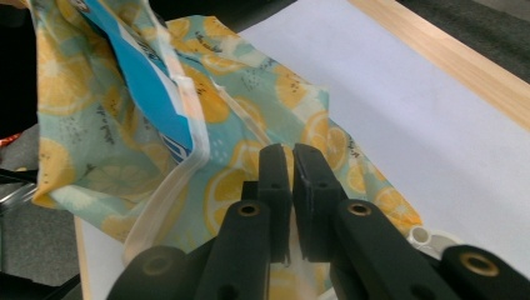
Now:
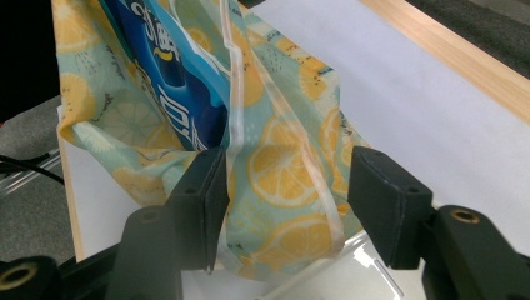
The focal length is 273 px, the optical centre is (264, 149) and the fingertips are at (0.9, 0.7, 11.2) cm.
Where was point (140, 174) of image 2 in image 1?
[128, 217]
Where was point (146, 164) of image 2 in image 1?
[133, 207]
